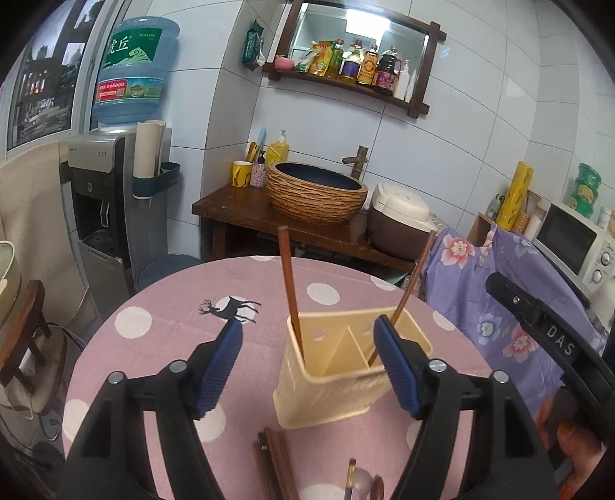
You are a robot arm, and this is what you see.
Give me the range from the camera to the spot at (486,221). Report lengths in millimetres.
992 millimetres.
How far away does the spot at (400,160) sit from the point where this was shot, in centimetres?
100.2 centimetres.
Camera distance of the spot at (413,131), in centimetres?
91.9 centimetres.
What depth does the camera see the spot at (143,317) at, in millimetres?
317 millimetres.
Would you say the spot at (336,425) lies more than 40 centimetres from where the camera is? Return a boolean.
False
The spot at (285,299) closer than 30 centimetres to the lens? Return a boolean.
False
